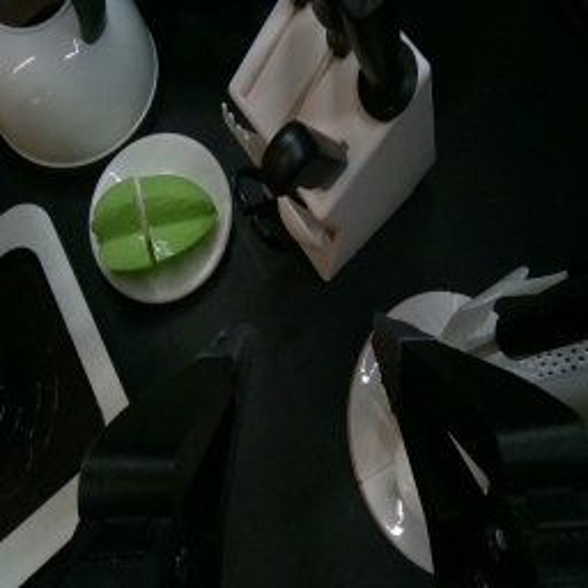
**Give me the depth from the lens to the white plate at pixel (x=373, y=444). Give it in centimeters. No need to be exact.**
21 cm

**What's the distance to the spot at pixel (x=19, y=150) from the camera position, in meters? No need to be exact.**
0.25 m

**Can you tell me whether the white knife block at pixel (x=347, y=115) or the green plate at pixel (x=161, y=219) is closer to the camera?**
the white knife block

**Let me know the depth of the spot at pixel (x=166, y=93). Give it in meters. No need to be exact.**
0.28 m

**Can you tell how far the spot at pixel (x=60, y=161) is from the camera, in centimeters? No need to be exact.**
25 cm

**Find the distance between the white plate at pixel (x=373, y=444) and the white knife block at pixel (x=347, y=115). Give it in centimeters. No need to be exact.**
14 cm

